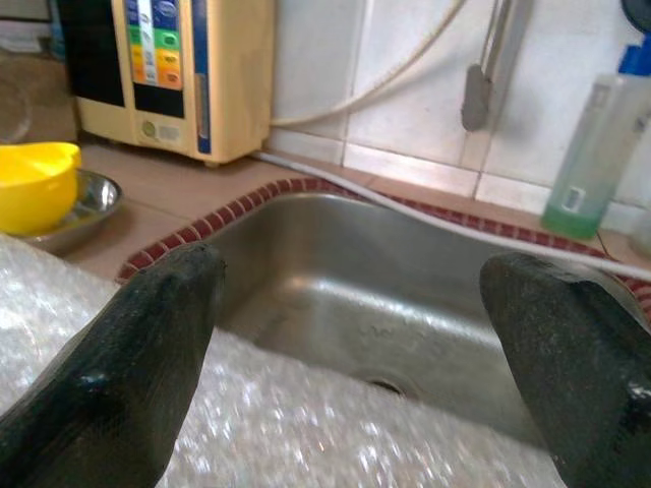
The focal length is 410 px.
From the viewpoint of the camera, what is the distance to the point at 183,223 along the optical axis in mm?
391

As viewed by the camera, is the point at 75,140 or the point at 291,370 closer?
the point at 291,370

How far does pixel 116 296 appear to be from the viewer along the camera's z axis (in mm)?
71

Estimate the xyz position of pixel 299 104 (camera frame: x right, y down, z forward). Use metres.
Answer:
(-0.040, -0.192, 0.599)

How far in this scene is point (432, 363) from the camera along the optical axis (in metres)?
0.491

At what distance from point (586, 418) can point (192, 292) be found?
72 millimetres

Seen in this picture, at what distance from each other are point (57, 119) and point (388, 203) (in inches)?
16.60

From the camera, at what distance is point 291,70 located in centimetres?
58.5

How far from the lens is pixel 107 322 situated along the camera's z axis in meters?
0.064

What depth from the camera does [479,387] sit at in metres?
0.468

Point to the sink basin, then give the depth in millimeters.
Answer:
(377,306), 550 millimeters

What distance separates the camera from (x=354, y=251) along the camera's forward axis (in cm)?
54.7

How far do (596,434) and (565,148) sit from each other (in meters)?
0.509

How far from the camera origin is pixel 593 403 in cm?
6.4

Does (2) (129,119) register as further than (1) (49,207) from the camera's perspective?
Yes

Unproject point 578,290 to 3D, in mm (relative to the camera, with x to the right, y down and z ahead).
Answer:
(45, 10, 72)

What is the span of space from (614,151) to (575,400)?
452mm

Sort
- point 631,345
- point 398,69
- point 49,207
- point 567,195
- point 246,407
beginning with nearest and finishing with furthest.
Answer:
1. point 631,345
2. point 246,407
3. point 49,207
4. point 567,195
5. point 398,69
